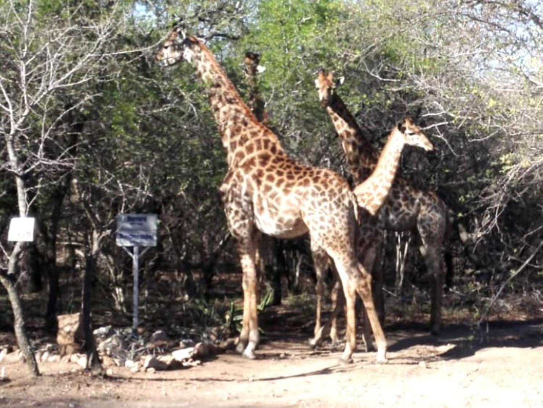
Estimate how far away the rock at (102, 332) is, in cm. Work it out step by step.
Edges: (93, 335), (113, 328)
Actual span ~ 27.4 cm
Span in the image = sqrt((113 - 93)**2 + (335 - 328)**2) = 21 px
Focal length ~ 1010 px
Distance = focal length * actual span / span in the image = 1010 * 27.4 / 21 = 1317.8 cm
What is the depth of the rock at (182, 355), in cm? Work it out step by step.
Edges: (171, 355), (194, 348)
Actual span ~ 29.9 cm
Span in the image = sqrt((194 - 171)**2 + (355 - 348)**2) = 24 px
Distance = focal length * actual span / span in the image = 1010 * 29.9 / 24 = 1258.3 cm
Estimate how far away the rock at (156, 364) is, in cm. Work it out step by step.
Edges: (143, 365), (167, 365)
Actual span ~ 29.3 cm
Span in the image = 167 - 143 = 24 px
Distance = focal length * actual span / span in the image = 1010 * 29.3 / 24 = 1233.0 cm
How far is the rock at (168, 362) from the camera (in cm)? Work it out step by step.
Edges: (157, 357), (182, 366)
Actual span ~ 33.6 cm
Span in the image = sqrt((182 - 157)**2 + (366 - 357)**2) = 27 px
Distance = focal length * actual span / span in the image = 1010 * 33.6 / 27 = 1256.9 cm
